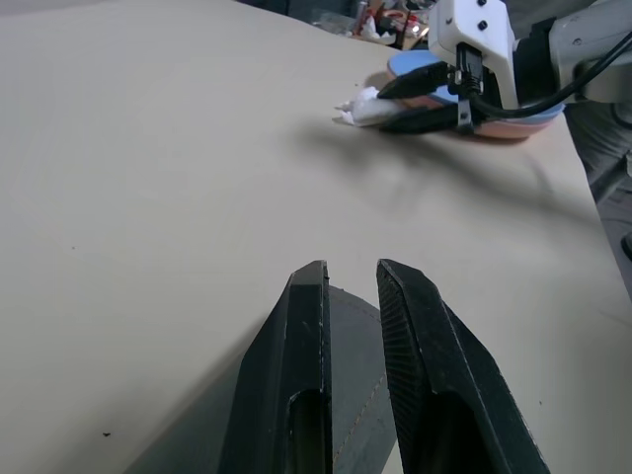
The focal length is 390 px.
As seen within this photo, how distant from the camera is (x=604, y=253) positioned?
11.31 inches

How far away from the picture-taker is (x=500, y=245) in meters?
0.266

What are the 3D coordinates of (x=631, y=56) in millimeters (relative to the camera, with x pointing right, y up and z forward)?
(192, 111, 234)

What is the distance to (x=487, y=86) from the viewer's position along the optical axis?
0.884ft

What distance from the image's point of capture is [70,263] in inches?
7.17

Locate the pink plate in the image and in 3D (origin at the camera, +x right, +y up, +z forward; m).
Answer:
(513, 125), at (0.200, 0.114, 0.389)

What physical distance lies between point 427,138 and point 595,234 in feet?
0.532

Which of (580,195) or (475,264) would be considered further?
(580,195)

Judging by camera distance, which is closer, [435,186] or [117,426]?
[117,426]

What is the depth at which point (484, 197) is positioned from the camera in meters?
0.310

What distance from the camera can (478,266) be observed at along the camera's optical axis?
244mm

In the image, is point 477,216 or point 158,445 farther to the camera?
point 477,216

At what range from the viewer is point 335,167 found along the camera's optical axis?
0.299 meters

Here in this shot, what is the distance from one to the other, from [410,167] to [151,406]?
257mm

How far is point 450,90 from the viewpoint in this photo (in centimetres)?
26.7

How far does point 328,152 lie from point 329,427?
272mm

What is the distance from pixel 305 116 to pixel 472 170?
0.515 ft

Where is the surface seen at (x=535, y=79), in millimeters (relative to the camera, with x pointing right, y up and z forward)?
(152, 111, 267)
